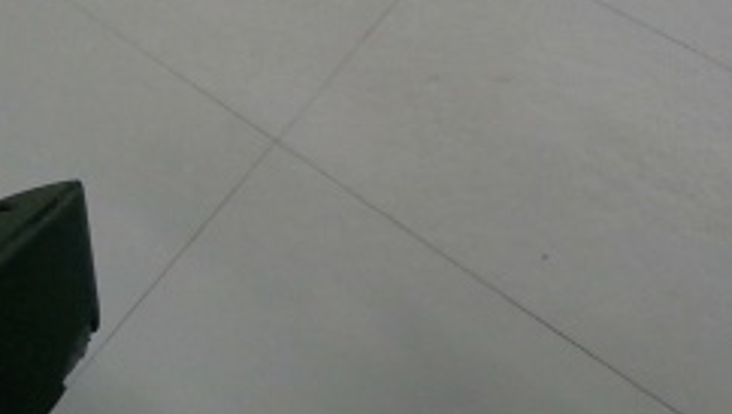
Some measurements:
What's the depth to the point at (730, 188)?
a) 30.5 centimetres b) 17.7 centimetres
b
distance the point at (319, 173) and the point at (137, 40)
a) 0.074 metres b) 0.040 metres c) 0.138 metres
a
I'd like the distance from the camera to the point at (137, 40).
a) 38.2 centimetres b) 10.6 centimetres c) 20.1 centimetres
c
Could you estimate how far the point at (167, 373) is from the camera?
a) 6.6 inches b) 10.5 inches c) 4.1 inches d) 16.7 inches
a
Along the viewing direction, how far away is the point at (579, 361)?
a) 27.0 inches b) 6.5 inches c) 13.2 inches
b
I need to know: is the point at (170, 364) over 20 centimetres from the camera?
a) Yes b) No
b
